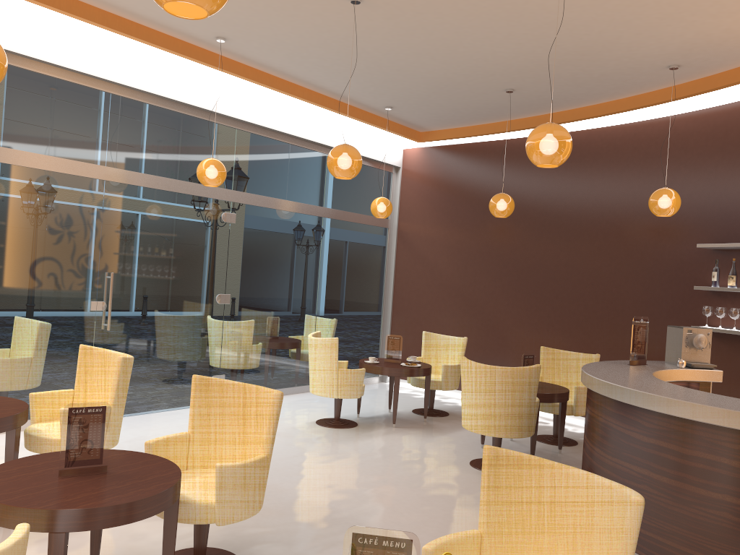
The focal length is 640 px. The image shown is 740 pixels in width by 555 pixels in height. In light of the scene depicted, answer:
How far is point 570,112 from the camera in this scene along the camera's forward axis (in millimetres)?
8174

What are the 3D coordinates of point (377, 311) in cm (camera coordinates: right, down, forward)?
(12, 54, 1024)

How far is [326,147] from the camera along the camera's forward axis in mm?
9114

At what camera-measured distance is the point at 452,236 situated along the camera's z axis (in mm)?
9737

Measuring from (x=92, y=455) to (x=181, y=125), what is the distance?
5.05 meters

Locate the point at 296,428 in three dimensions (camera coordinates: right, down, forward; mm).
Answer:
(-793, 1636, 6925)

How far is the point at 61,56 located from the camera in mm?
6120

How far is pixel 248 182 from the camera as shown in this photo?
8066mm

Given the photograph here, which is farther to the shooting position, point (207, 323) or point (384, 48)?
point (207, 323)

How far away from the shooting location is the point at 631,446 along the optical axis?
4087 mm

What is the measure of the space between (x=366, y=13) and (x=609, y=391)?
12.3ft

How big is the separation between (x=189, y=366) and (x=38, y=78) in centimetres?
344

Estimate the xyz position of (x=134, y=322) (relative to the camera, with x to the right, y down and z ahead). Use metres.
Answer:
(-2.55, 0.49, 6.96)

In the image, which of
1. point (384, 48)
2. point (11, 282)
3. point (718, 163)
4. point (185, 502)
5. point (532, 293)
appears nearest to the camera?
point (185, 502)

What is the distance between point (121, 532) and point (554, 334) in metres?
6.10

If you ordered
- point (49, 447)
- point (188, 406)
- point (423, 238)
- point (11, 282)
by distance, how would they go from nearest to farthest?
1. point (49, 447)
2. point (11, 282)
3. point (188, 406)
4. point (423, 238)

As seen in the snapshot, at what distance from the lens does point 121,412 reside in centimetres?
459

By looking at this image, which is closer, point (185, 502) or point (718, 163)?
point (185, 502)

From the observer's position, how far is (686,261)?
716 centimetres

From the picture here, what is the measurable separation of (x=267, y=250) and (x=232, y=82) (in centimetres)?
213

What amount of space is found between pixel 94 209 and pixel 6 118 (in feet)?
3.75

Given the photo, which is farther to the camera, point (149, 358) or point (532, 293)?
point (532, 293)

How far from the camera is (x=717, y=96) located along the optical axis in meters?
6.86
